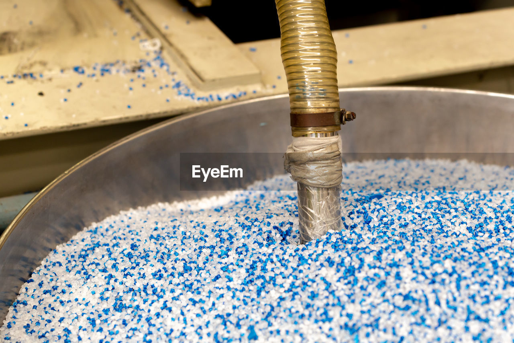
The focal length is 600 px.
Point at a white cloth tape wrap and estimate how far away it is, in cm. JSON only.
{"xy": [315, 161], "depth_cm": 57.5}
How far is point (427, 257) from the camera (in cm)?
54.9
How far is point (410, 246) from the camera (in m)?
0.562
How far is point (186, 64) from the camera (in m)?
0.842
